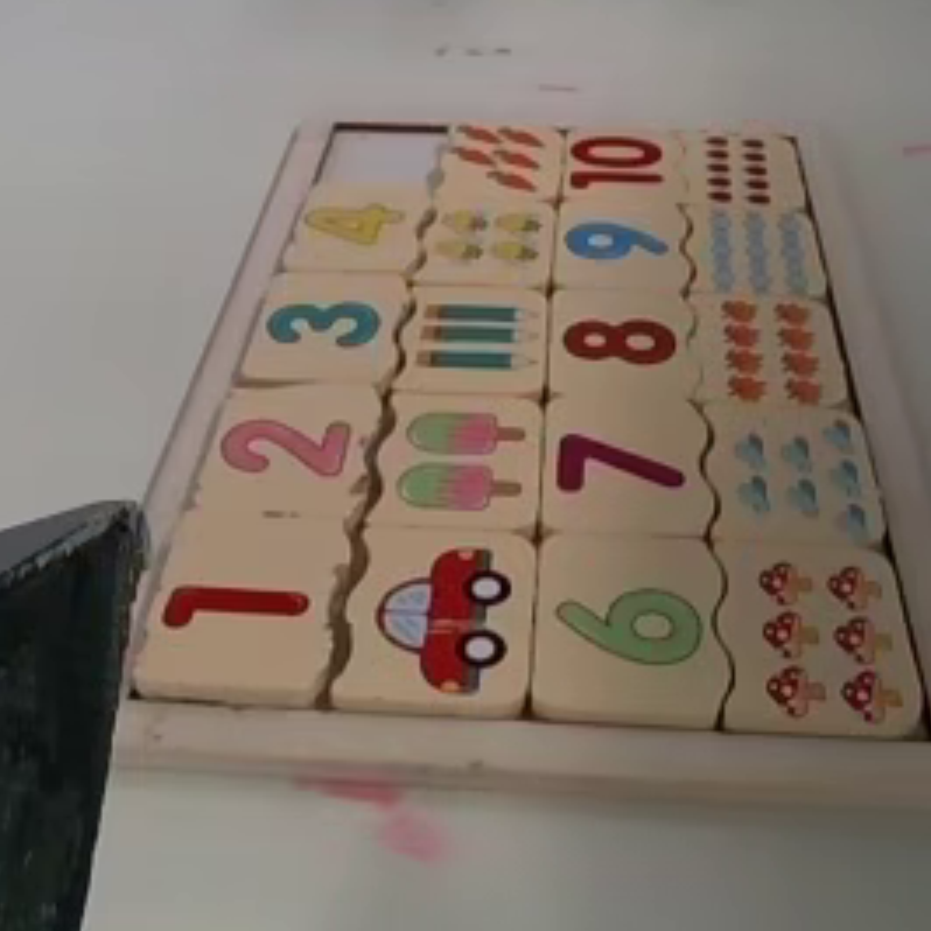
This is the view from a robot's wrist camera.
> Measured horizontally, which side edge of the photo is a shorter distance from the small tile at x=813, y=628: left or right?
right
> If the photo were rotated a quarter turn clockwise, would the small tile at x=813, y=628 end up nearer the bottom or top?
bottom
